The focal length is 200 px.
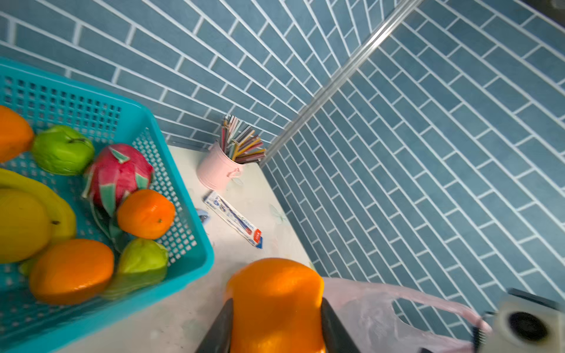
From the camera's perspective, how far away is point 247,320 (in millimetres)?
83

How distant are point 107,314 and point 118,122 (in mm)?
340

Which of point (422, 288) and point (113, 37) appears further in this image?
point (422, 288)

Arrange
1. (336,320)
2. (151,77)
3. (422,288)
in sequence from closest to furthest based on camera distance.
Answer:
(336,320) < (151,77) < (422,288)

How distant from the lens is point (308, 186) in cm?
81.1

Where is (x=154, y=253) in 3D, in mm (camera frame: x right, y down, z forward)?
(-181, 85, 298)

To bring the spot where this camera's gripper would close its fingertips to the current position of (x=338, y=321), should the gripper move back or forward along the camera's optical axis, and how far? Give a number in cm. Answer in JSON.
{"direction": "back", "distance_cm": 1.9}

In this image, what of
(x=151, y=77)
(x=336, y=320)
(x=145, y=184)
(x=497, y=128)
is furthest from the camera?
(x=497, y=128)

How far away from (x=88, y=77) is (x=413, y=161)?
0.828m

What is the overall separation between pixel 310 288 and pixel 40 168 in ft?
1.488

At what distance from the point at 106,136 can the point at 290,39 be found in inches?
18.88

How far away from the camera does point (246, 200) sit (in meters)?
0.656

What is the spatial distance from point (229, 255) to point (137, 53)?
1.430 ft

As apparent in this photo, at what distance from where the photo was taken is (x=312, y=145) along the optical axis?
0.799 meters

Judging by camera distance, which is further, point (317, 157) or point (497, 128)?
point (317, 157)

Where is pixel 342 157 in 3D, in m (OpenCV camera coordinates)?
(0.250, -0.121, 0.735)

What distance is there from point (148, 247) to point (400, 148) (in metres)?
0.712

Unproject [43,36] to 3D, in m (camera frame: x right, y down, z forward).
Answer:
(-0.355, -0.227, 0.305)

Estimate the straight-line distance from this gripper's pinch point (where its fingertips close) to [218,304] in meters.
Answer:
0.359

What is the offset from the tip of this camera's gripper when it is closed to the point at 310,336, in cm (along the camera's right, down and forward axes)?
(1.5, 0.4, -1.4)

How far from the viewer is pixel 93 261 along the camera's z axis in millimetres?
255

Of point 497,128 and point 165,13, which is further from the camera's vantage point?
point 497,128

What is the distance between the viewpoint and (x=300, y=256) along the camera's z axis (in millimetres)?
710

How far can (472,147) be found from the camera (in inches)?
21.31

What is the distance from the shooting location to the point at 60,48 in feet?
1.065

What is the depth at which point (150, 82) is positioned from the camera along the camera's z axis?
1.418ft

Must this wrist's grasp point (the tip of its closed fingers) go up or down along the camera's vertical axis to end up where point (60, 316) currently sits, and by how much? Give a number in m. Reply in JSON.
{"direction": "down", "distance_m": 0.093}
